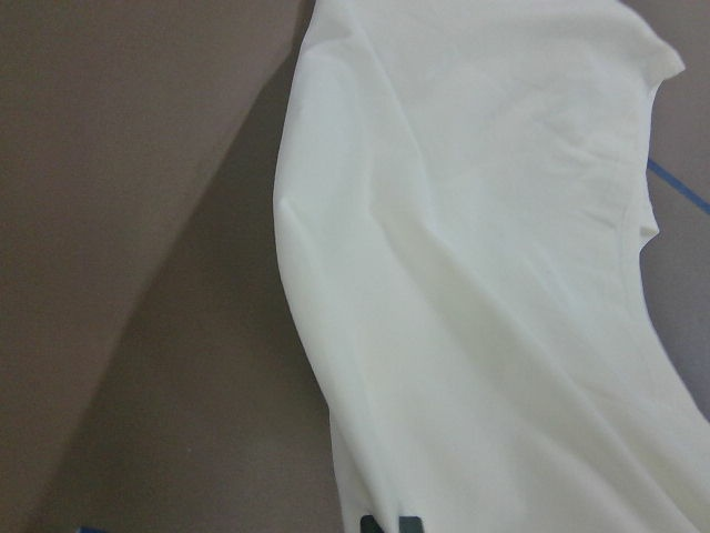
Depth to the spot at pixel (x=279, y=342), please.
roughly 0.295 metres
Estimate the camera's range to the spot at pixel (x=244, y=285).
roughly 0.291 metres
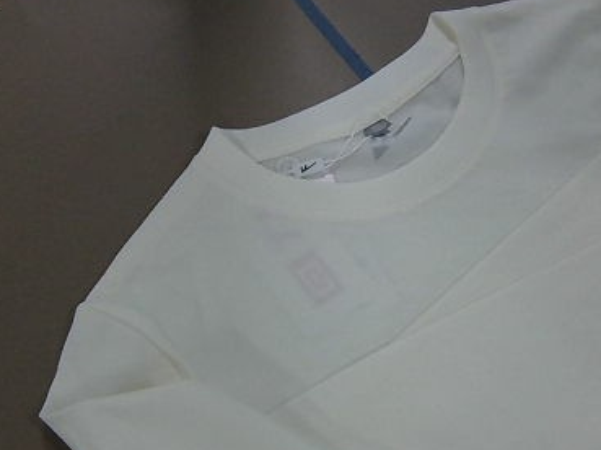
Depth to the spot at pixel (x=367, y=196), please.
roughly 0.436 metres
Estimate the camera's range to the spot at pixel (x=199, y=20).
roughly 0.503 metres
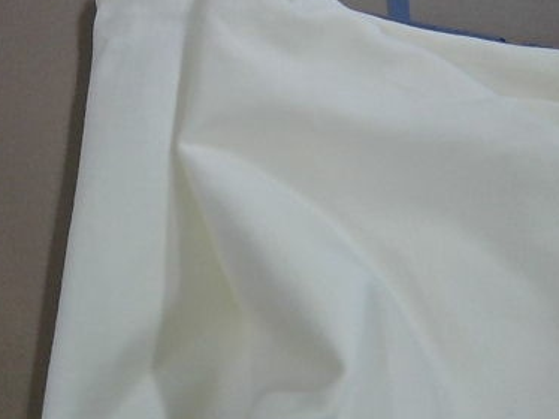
Depth to the spot at pixel (x=490, y=249), please.
roughly 0.249 metres
Estimate the camera's range to the spot at pixel (x=369, y=270).
roughly 0.224 metres
